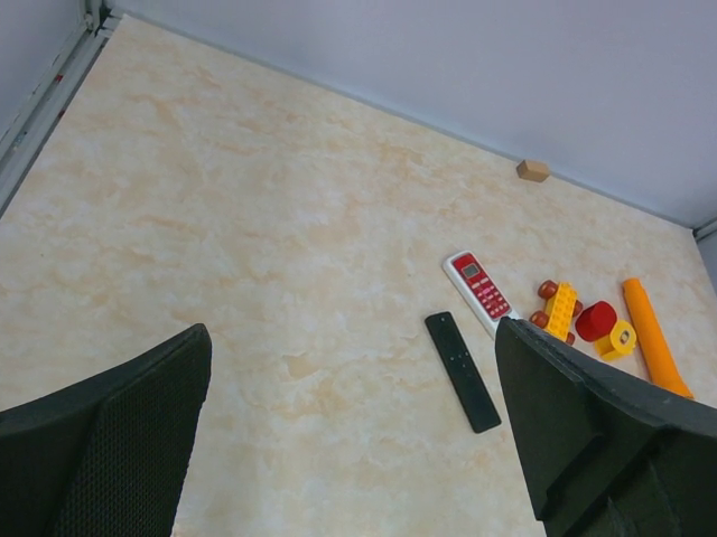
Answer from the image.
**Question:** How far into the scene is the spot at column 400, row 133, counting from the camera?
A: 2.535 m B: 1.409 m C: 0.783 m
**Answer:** C

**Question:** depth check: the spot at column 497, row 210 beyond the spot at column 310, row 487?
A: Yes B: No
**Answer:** A

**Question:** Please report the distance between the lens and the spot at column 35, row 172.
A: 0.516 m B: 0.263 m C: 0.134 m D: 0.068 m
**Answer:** A

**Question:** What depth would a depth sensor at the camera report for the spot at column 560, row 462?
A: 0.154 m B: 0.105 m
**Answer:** B

